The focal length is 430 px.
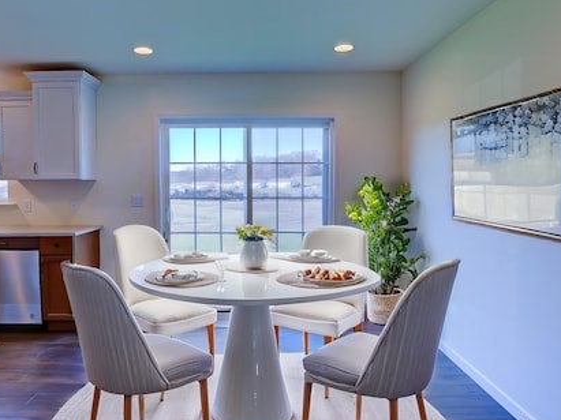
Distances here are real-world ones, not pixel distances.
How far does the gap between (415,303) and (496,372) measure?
131cm

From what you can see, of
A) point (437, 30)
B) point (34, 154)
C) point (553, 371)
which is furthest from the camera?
point (34, 154)

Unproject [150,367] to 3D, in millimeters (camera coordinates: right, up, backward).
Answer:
(-521, -627, -1680)

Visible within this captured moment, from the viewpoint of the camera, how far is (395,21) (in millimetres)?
2762

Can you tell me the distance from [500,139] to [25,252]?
3.50 metres

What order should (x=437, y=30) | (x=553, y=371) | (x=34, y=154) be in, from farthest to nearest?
(x=34, y=154)
(x=437, y=30)
(x=553, y=371)

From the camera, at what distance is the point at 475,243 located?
2.79 meters

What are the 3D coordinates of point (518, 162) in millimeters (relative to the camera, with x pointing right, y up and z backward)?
(1207, 245, -2296)

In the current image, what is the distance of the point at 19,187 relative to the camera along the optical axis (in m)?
3.88

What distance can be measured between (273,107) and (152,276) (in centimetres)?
240

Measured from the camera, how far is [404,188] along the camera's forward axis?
151 inches

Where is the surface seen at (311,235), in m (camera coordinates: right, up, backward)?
(0.21, -0.17, -3.04)

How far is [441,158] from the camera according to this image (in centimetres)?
323

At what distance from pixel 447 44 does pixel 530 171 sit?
133 cm

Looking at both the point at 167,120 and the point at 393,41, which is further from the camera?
the point at 167,120

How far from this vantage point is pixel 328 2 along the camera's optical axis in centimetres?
242

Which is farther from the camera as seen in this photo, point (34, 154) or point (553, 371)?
point (34, 154)

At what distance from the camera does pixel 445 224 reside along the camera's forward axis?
3.22 m

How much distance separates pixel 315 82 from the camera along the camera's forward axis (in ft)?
13.1

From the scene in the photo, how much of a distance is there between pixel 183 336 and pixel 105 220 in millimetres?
1385

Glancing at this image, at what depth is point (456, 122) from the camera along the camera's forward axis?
9.70 ft

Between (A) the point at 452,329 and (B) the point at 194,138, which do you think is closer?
(A) the point at 452,329

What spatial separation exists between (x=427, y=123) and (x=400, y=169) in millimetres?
707
